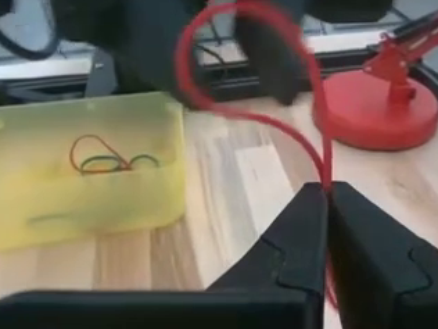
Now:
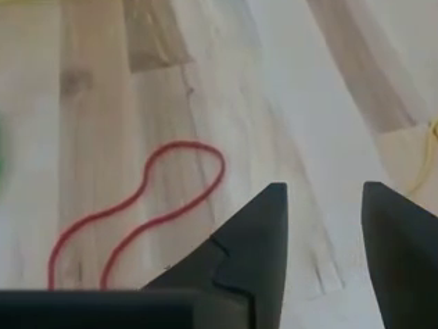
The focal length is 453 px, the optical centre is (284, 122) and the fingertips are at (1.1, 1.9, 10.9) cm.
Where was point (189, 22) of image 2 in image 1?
[206, 259]
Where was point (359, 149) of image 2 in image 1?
out of view
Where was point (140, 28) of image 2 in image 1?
[163, 269]
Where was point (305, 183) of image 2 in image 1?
out of view
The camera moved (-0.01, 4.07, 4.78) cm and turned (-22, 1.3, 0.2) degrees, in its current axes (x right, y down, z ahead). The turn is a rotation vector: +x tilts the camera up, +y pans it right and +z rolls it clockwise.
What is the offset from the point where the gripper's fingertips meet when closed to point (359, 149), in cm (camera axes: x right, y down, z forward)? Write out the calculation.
Same point in image 1: out of view, so can't triangulate
Depth by eye ≈ 26.1 cm
Right of the camera = (x − centre x) × depth ÷ focal length = (359 − 284) × 26.1 ÷ 453 = 4.3 cm
Down from the camera = (y − centre y) × depth ÷ focal length = (149 − 122) × 26.1 ÷ 453 = 1.6 cm
From the fingertips = (right, down, depth) − fingertips = (4.3, 1.6, 26.1) − (1.1, 1.9, 10.9) = (3.2, -0.3, 15.2) cm
Between the fingers? no
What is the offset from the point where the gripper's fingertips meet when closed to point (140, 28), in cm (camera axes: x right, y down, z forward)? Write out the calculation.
Same point in image 1: (163, 269)
Lens distortion: small
Corrected for the turn = (163, 269) rotated by (22, -1.3, -0.2) degrees = (158, 91)
Shift in y = 91 − 28 = 63 px
Pixels from centre = 91 − 122 = -31 px
Depth = (focal length × move down − pixels from centre × move ahead) ÷ shift = (453 × 4.07 − (-31) × 4.78) ÷ 63 = (1843.71 − (-148.18)) ÷ 63 = 1991.89 ÷ 63 = 31.6 cm
Right of the camera = (x − centre x) × depth ÷ focal length = (140 − 284) × 31.6 ÷ 453 = -10.0 cm
Down from the camera = (y − centre y) × depth ÷ focal length = (28 − 122) × 31.6 ÷ 453 = -6.6 cm
From the fingertips = (right, down, depth) − fingertips = (-10.0, -6.6, 31.6) − (1.1, 1.9, 10.9) = (-11.1, -8.5, 20.7) cm
Between the fingers? no
